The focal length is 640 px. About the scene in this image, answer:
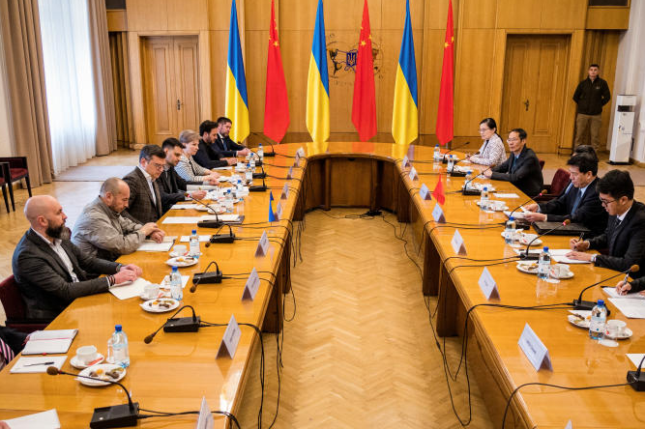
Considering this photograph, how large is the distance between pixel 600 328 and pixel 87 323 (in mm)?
2394

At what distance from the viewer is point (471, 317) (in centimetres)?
324

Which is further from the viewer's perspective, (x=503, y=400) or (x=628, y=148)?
(x=628, y=148)

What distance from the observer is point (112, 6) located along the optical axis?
12228 mm

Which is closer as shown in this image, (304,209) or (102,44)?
(304,209)

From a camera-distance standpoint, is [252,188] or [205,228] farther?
[252,188]

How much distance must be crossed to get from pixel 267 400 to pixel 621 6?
422 inches

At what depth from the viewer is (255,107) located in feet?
39.9

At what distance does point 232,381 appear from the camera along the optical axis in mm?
2500

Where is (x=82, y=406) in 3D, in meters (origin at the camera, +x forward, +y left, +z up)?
(2.35, 0.88, -0.71)

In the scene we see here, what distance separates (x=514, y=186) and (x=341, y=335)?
8.87 ft

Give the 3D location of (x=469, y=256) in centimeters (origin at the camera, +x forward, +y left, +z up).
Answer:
(411, -94, -27)

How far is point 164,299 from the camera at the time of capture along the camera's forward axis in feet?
10.8

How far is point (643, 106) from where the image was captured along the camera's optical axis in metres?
11.0

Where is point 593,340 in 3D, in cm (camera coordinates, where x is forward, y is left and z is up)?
(288, -124, -58)

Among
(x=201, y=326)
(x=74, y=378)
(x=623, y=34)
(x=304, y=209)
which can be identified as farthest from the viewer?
(x=623, y=34)

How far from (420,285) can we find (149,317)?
3119 mm

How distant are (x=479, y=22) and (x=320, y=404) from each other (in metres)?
9.39

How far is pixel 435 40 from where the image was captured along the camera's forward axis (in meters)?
11.6

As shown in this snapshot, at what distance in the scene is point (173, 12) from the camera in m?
11.9

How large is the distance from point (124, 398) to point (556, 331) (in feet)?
6.34

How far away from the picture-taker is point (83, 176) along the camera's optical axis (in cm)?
1046

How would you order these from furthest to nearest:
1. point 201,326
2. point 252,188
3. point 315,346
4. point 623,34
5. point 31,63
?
point 623,34 → point 31,63 → point 252,188 → point 315,346 → point 201,326
